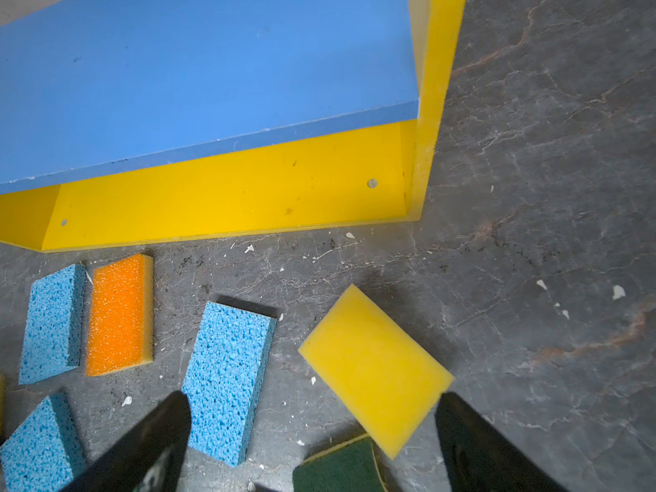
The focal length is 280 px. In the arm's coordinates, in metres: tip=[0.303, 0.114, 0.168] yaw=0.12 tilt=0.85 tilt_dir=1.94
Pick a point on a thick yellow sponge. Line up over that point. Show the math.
Thick yellow sponge: at (384, 376)
Spot straight below the gripper: (357, 375)
Offset right in the image ≈ 0.020 m
Offset up in the image ≈ 0.000 m
Image right, in the arm's axes = (cos(yaw), sin(yaw)) = (cos(0.12), sin(0.12)) = (0.993, 0.120)
Image up, in the arm's axes = (-sin(yaw), cos(yaw)) = (-0.120, 0.993)
Move = offset right × image right + offset up × image up = 0.020 × (0.993, 0.120) + 0.000 × (-0.120, 0.993) = (0.020, 0.002) m
New position = tip + move = (0.303, 0.114) + (0.020, 0.002) = (0.323, 0.116) m
Length of the move = √(0.020² + 0.002²) = 0.02010 m
Lined up already (within 0.02 m)? 0.02010 ≥ 0.02, so no
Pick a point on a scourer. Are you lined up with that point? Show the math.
Scourer: at (122, 301)
Spot straight below the gripper: (357, 375)
Offset right in the image ≈ -0.258 m
Offset up in the image ≈ 0.069 m
Image right, in the arm's axes = (cos(yaw), sin(yaw)) = (cos(0.12), sin(0.12)) = (0.993, 0.120)
Image up, in the arm's axes = (-sin(yaw), cos(yaw)) = (-0.120, 0.993)
Move = offset right × image right + offset up × image up = -0.258 × (0.993, 0.120) + 0.069 × (-0.120, 0.993) = (-0.264, 0.038) m
New position = tip + move = (0.303, 0.114) + (-0.264, 0.038) = (0.039, 0.152) m
Length of the move = √((-0.264)² + 0.038²) = 0.267 m
Lined up (within 0.02 m)? 0.267 ≥ 0.02, so no
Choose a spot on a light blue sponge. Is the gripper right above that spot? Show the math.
Light blue sponge: at (226, 370)
Spot straight below the gripper: (357, 375)
Offset right in the image ≈ -0.125 m
Offset up in the image ≈ 0.003 m
Image right, in the arm's axes = (cos(yaw), sin(yaw)) = (cos(0.12), sin(0.12)) = (0.993, 0.120)
Image up, in the arm's axes = (-sin(yaw), cos(yaw)) = (-0.120, 0.993)
Move = offset right × image right + offset up × image up = -0.125 × (0.993, 0.120) + 0.003 × (-0.120, 0.993) = (-0.124, -0.012) m
New position = tip + move = (0.303, 0.114) + (-0.124, -0.012) = (0.179, 0.102) m
Length of the move = √((-0.124)² + (-0.012)²) = 0.125 m
Lined up (within 0.02 m)? 0.125 ≥ 0.02, so no
